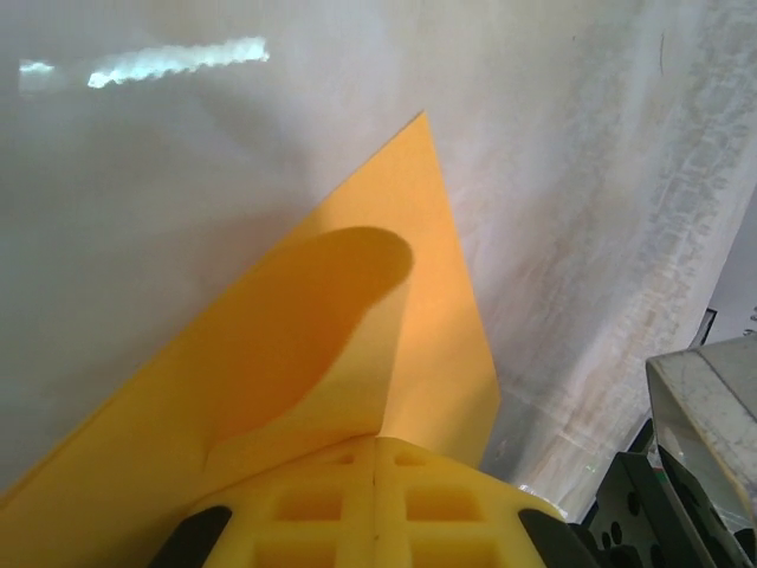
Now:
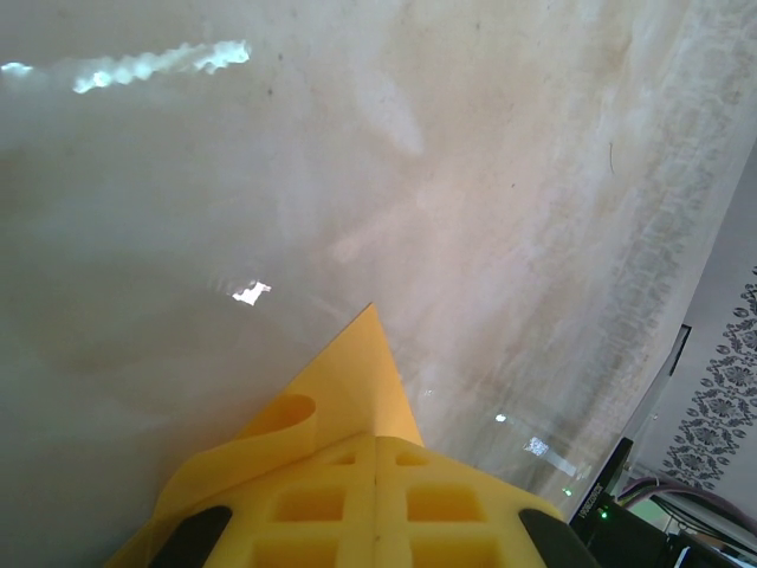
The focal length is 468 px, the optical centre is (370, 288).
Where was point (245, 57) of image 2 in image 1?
out of view
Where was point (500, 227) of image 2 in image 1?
[560, 83]
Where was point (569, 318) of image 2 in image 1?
[612, 237]
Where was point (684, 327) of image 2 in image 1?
[710, 310]
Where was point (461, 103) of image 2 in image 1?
out of view
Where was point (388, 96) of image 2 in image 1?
out of view
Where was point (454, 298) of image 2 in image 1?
[515, 149]
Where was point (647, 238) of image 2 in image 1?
[685, 177]
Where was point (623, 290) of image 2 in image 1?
[661, 231]
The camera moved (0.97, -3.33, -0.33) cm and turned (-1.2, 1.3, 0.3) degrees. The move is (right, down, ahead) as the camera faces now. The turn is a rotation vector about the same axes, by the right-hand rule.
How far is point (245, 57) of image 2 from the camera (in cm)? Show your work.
Same point in image 1: out of view, so can't triangulate
Estimated depth ≈ 4.8 cm
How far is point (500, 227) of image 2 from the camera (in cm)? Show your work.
Same point in image 1: (560, 83)
Lens distortion: small
With the camera's turn undone = (560, 83) rotated by (1.2, -1.3, -0.3) degrees = (548, 72)
Parallax in y = 72 - 227 = -155 px
Pixels from centre = 72 - 288 = -216 px
Depth = (focal length × move down - pixels from centre × move ahead) / parallax = (468 × (-3.33) - (-216) × (-0.33)) / (-155) = (-1558.44 - 71.28) / (-155) = -1629.72 / (-155) = 10.5 cm
